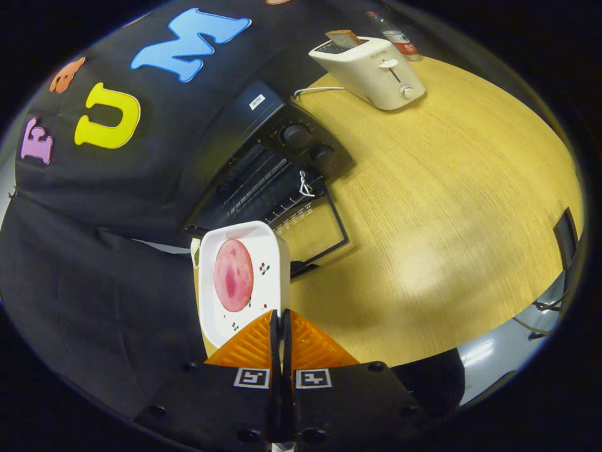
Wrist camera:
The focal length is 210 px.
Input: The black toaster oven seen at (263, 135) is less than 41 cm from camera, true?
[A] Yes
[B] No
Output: [A]
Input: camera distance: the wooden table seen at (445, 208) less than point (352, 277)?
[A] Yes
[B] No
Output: [A]
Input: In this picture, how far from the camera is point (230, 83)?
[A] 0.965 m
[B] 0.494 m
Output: [B]
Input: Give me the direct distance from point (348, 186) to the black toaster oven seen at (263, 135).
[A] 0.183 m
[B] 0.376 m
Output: [A]
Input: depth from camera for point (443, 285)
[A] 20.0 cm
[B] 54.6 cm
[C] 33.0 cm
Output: [A]
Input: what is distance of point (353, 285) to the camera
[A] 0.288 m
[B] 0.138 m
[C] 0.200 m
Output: [A]
